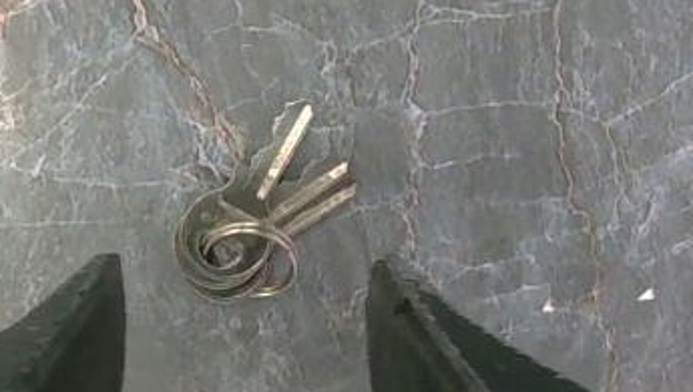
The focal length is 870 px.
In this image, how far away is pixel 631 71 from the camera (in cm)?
19.2

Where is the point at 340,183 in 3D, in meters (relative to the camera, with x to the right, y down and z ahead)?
(-0.002, -0.003, 0.183)

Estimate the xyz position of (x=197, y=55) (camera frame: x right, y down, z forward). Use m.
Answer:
(-0.030, -0.028, 0.169)

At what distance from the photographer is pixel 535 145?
19.1cm

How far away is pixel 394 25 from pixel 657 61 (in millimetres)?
59

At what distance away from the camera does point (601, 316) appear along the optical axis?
206 mm

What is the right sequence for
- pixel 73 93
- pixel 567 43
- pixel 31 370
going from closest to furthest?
pixel 31 370, pixel 73 93, pixel 567 43

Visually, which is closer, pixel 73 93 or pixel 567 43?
pixel 73 93

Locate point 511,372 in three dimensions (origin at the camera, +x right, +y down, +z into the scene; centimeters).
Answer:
(1.7, 1.9, 9.6)

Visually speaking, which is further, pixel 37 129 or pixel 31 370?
pixel 37 129

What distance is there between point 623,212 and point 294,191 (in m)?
0.07

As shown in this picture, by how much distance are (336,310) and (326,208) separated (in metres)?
0.02

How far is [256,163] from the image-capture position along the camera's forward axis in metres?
0.18

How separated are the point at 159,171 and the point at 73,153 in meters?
0.02

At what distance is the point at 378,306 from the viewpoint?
13.7 cm

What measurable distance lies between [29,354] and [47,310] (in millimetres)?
18

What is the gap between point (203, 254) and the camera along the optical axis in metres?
0.18

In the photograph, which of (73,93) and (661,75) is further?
(661,75)

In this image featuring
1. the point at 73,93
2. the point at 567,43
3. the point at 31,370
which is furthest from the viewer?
the point at 567,43

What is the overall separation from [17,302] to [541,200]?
114 mm

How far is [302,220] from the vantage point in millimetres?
183

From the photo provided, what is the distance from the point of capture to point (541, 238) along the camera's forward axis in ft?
0.65

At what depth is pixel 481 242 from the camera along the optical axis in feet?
0.64
